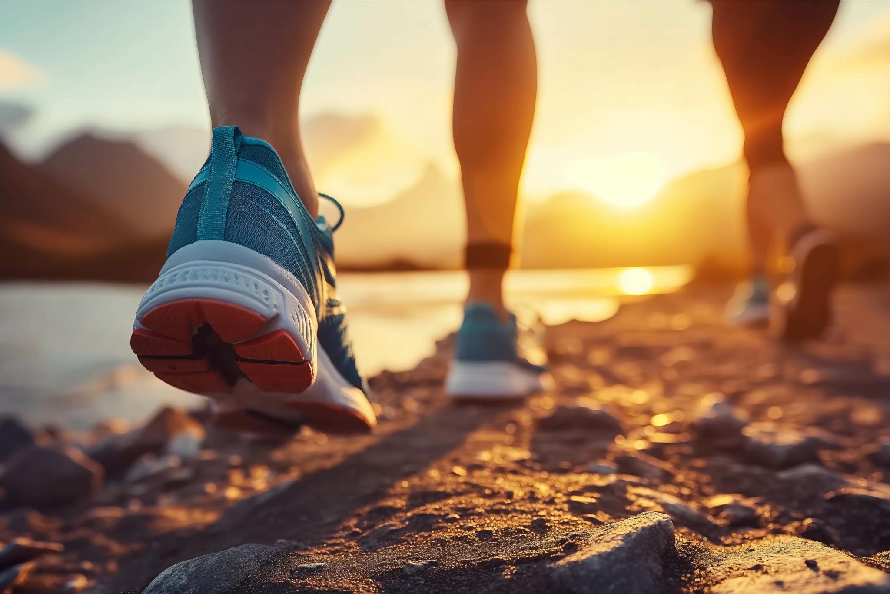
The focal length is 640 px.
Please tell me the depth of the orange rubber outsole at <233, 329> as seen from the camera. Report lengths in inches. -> 11.1 inches
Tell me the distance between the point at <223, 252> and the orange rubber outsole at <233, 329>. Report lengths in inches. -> 1.5 inches
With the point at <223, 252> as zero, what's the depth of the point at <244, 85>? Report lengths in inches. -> 1.9 inches
